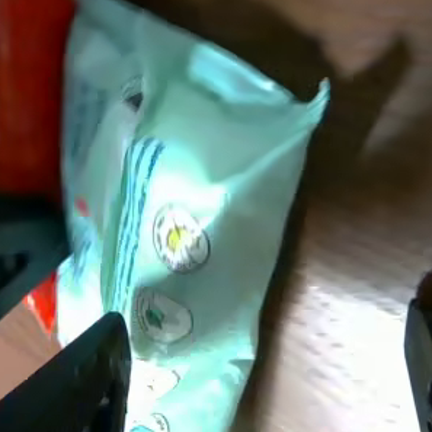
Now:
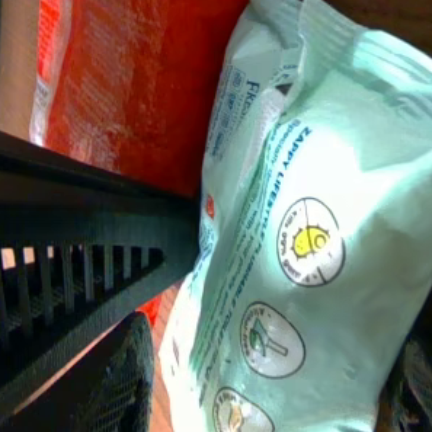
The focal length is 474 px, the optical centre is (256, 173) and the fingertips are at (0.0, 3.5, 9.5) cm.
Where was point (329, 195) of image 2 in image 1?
[187, 200]
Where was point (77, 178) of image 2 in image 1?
out of view
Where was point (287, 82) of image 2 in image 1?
[135, 94]
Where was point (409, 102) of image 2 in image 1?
[237, 110]
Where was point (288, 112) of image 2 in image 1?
[141, 128]
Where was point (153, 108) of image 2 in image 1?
[13, 112]
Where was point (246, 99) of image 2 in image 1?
[97, 106]
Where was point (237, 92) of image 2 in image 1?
[88, 100]
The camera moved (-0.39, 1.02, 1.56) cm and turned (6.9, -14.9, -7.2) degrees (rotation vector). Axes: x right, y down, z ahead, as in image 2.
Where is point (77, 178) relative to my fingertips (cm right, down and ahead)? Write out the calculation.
In image 1: out of view, so can't triangulate
Depth by eye ≈ 9.8 cm
Right of the camera = (x − centre x) × depth ÷ focal length = (77 − 256) × 9.8 ÷ 474 = -3.7 cm
Down from the camera = (y − centre y) × depth ÷ focal length = (178 − 173) × 9.8 ÷ 474 = 0.1 cm
Offset = (right, down, depth) − fingertips = (-3.7, 0.1, 9.8) − (0.0, 3.5, 9.5) = (-3.7, -3.4, 0.3) cm
Between the fingers? no
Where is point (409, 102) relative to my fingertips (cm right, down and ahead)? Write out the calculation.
In image 1: (237, 110)
Lens distortion: small
Without the rotation = (237, 110) rotated by (-6.9, 14.9, 7.2) degrees = (366, 173)
Parallax in y = 173 − 102 = 71 px
Pixels from centre = 173 − 173 = 0 px
Depth = (focal length × move down − pixels from centre × move ahead) ÷ parallax = (474 × 1.02 − 0 × 1.56) ÷ 71 = (483.48 − 0) ÷ 71 = 483.48 ÷ 71 = 6.8 cm
Right of the camera = (x − centre x) × depth ÷ focal length = (409 − 256) × 6.8 ÷ 474 = 2.2 cm
Down from the camera = (y − centre y) × depth ÷ focal length = (102 − 173) × 6.8 ÷ 474 = -1.0 cm
Offset = (right, down, depth) − fingertips = (2.2, -1.0, 6.8) − (0.0, 3.5, 9.5) = (2.2, -4.5, -2.7) cm
Between the fingers? no
